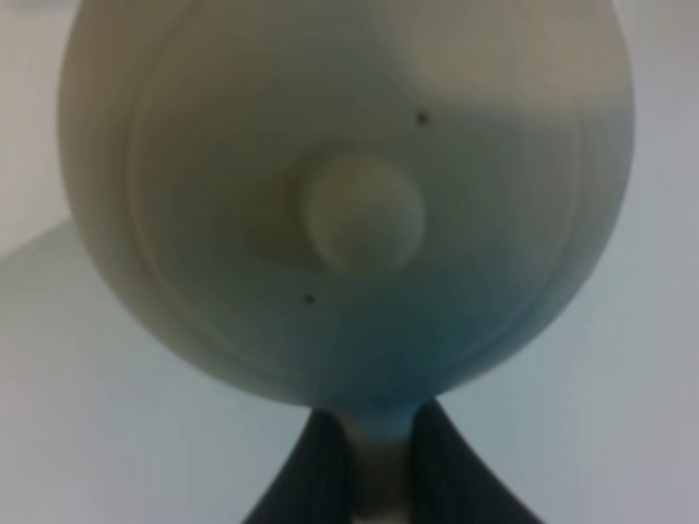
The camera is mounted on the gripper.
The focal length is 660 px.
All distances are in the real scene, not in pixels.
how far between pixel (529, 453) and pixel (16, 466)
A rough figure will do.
Approx. 16 cm.

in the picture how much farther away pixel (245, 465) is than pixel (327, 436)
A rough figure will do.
Approx. 10 cm.

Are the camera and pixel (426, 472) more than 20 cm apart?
No.

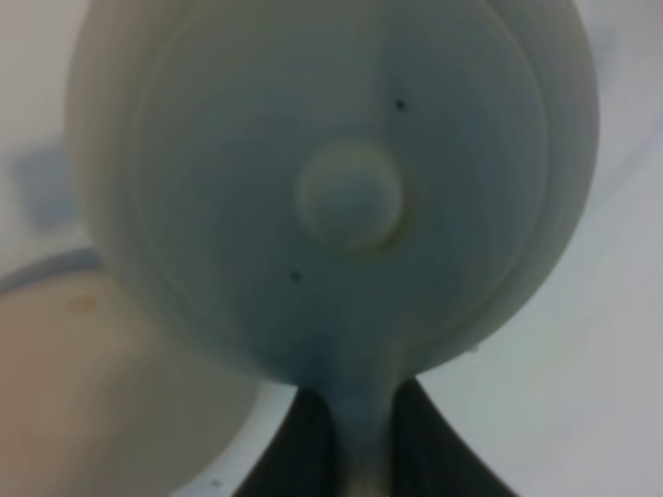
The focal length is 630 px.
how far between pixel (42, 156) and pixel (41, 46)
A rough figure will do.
Approx. 3 cm.

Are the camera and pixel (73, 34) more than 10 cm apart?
Yes.

